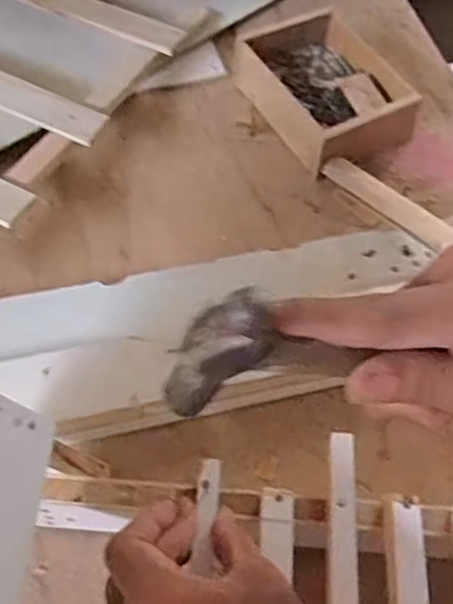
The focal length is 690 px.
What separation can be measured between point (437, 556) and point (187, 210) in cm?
33.4

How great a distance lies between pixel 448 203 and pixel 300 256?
15.2cm

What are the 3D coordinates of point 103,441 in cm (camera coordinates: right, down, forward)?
(-8.3, 9.5, 46.0)

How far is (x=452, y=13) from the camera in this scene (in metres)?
1.99

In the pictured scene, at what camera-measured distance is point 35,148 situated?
1.899 feet

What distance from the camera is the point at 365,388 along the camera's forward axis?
10.46 inches

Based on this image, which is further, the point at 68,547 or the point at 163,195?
the point at 163,195

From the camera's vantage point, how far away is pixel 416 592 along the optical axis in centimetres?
35.2

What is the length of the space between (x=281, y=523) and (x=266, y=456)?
9.9 cm

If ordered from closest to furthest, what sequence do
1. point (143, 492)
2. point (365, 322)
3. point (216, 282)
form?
1. point (365, 322)
2. point (143, 492)
3. point (216, 282)

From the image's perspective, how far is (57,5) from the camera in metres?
0.65

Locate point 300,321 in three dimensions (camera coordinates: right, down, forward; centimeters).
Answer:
(2.7, 0.7, 24.9)

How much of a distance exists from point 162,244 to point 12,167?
143mm

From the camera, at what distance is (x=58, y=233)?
55.7cm

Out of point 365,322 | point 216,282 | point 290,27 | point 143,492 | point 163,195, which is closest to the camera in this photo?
point 365,322

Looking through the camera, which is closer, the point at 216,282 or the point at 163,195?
the point at 216,282

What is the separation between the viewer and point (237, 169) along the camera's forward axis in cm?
61.1

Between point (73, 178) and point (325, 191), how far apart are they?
0.21 metres

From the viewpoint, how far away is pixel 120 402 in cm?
43.9

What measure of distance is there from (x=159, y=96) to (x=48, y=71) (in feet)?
0.34

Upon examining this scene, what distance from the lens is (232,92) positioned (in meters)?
0.67

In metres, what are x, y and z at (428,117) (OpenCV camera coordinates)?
(0.189, -0.170, 0.653)
